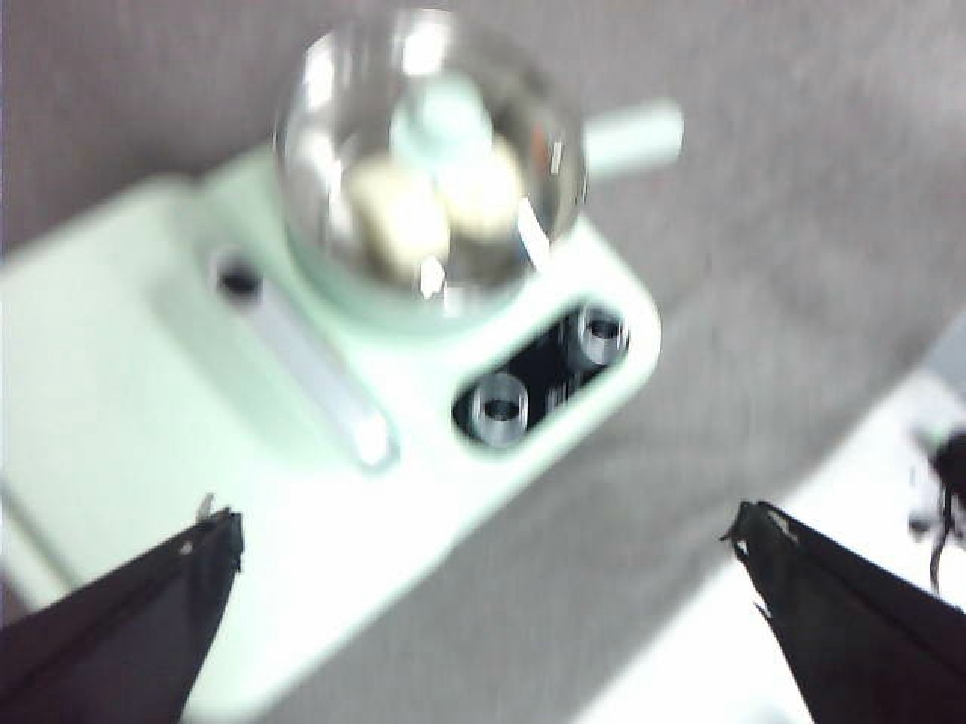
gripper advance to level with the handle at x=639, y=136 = 12.8 inches.
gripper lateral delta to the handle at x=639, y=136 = 3.3 inches to the right.
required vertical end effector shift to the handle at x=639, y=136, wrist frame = 2.1 inches up.
